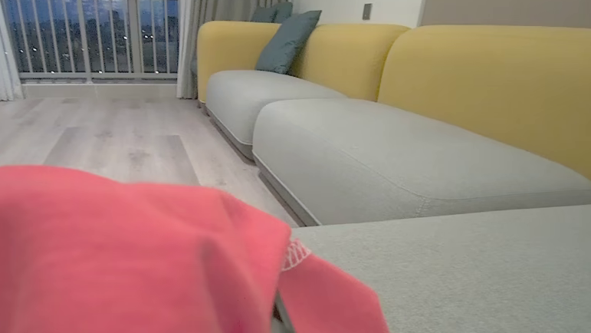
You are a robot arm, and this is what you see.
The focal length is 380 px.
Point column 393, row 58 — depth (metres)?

around 1.948 m

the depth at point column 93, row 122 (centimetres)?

around 268.8 cm

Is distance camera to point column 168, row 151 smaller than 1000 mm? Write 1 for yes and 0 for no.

0

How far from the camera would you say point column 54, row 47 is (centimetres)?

around 356.8 cm

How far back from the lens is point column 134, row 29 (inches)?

around 153.6 in

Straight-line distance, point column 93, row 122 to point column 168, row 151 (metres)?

around 0.954 m

